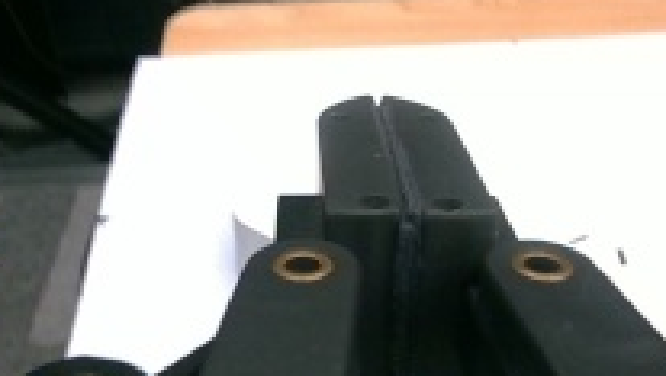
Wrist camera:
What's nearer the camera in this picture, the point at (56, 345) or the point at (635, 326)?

The point at (635, 326).

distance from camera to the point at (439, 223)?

Approximately 8.6 cm.

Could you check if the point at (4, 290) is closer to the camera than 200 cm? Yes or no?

Yes.

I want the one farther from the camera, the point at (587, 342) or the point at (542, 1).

The point at (542, 1).

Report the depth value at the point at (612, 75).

Approximately 36.5 cm.

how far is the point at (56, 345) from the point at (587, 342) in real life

Approximately 108.0 cm.

